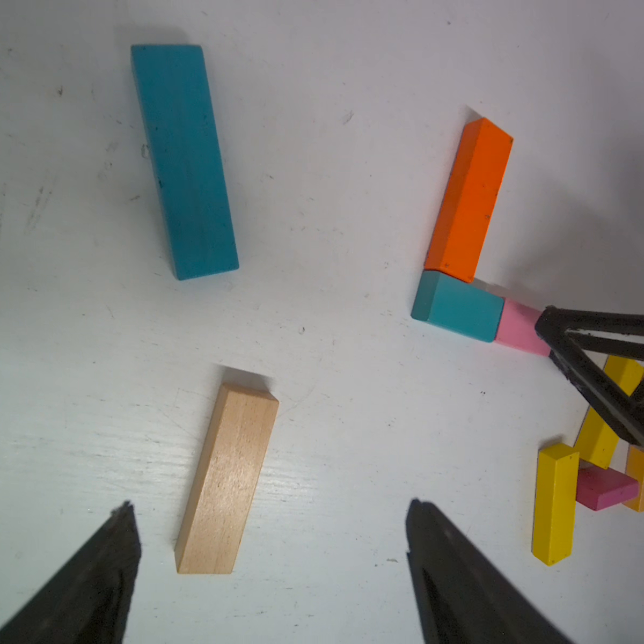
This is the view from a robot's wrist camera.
The lateral and vertical move bringing the gripper in line with the long teal block at (172, 86) is 0.044 m to the left and 0.101 m up.
To be level with the long teal block at (172, 86), the gripper must still advance 0.111 m.
